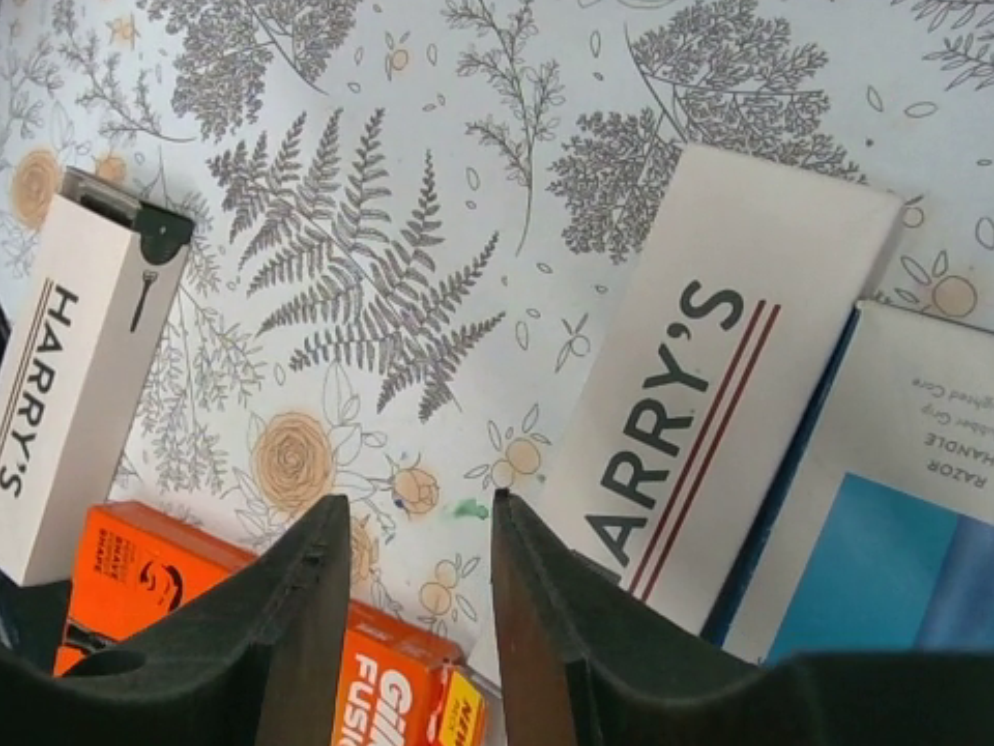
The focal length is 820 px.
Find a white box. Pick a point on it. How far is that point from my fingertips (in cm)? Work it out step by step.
Where the fingertips would meet: pixel (419, 514), depth ≈ 14.9 cm
White box: pixel (110, 264), depth ≈ 33.0 cm
Ahead = object depth - fingertip depth = 33.0 - 14.9 = 18.1 cm
Right of the fingertips ≈ -12.7 cm
Down from the fingertips ≈ -7.8 cm
Straight-line distance = sqrt(ahead^2 + right^2 + down^2) = sqrt(18.1^2 + (-12.7)^2 + (-7.8)^2) = 23.4 cm
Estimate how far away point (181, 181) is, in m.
0.359
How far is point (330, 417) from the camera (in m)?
0.315
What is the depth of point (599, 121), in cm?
26.5
